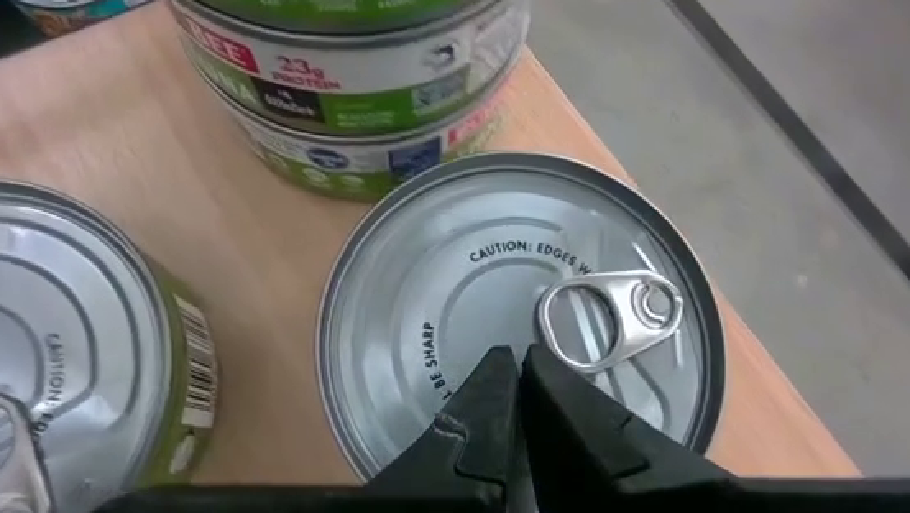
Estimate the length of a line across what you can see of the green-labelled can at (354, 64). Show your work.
Real size: about 6.2 cm
Edges: (196, 64), (505, 64)
Size in pixels = 505 - 196 = 309 px
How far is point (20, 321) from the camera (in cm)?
10.0
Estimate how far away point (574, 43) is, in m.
1.276
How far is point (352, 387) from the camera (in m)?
0.105
